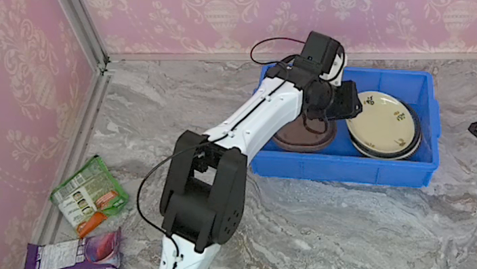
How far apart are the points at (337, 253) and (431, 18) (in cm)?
59.1
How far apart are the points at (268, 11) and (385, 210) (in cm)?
52.8
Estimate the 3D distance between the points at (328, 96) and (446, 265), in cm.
37.0
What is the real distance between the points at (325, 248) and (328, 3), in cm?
54.2
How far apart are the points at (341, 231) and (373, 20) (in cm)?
50.6
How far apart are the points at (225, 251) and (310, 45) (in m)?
0.407
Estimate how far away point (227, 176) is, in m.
0.609
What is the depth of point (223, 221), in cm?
62.4
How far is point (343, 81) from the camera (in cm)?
94.4
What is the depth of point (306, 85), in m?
0.776
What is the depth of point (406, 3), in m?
1.149
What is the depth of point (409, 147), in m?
1.028
